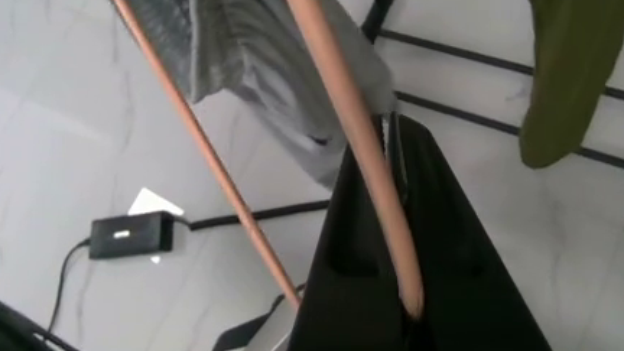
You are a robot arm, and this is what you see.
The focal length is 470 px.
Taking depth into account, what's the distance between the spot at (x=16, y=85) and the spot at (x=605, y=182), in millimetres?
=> 1668 millimetres
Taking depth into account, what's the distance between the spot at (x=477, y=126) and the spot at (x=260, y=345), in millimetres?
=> 644 millimetres
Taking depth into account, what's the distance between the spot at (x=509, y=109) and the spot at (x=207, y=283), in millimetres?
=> 809 millimetres
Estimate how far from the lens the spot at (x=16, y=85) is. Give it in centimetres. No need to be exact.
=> 150 centimetres
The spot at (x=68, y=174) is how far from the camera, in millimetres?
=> 1348 millimetres
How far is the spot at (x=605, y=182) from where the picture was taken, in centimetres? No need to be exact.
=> 91 centimetres
